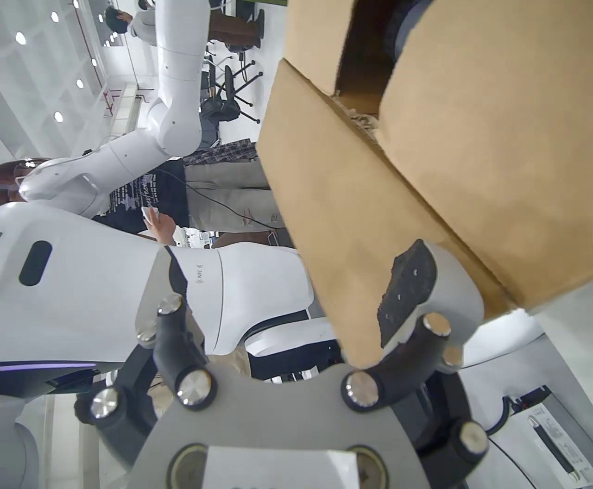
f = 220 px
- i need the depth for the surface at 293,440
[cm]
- 5 cm
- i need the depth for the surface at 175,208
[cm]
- 83 cm
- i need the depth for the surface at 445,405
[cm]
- 7 cm
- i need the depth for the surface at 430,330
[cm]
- 7 cm
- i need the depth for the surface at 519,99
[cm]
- 6 cm
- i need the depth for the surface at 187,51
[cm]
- 37 cm
